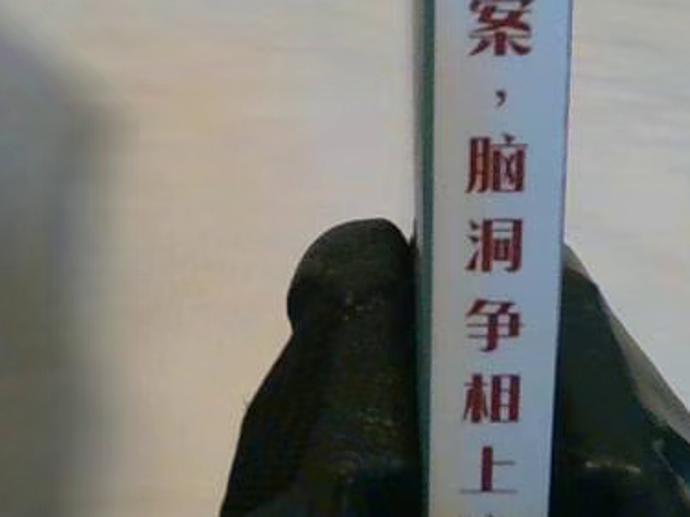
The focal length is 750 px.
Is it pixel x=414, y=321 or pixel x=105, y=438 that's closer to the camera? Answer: Pixel x=414, y=321
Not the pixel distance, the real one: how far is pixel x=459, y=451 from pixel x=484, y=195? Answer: About 0.02m
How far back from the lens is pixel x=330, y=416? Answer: About 0.06m
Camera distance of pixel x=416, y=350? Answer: About 0.07m
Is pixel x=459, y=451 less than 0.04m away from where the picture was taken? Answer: No
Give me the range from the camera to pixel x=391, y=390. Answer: About 0.07m
